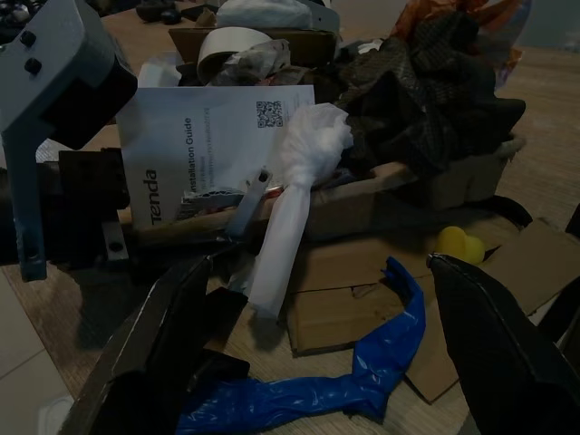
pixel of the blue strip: (343,381)
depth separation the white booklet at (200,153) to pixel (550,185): 9.1cm
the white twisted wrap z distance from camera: 21.4cm
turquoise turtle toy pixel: Not in the image
